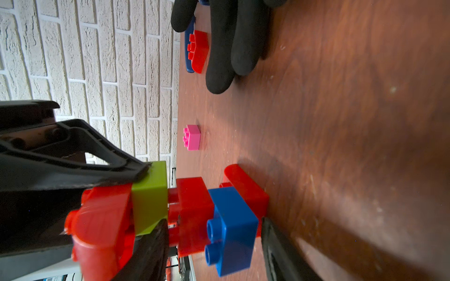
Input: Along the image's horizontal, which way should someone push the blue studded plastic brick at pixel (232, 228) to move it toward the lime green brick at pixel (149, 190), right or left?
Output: left
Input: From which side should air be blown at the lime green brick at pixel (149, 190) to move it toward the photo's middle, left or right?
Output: left
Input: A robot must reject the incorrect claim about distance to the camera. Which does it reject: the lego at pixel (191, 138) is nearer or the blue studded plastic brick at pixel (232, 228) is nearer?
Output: the lego is nearer
